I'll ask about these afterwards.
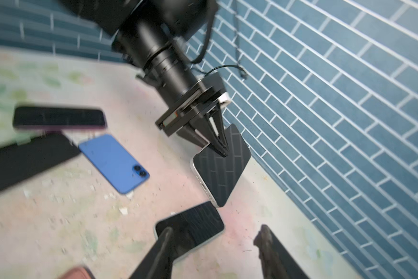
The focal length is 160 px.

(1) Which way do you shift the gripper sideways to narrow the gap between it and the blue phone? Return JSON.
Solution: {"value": "left"}
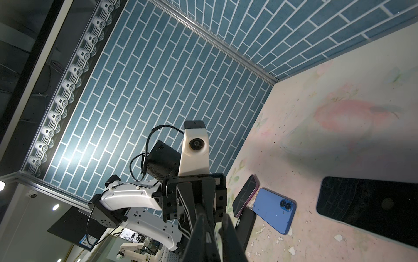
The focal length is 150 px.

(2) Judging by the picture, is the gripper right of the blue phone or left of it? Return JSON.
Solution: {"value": "left"}
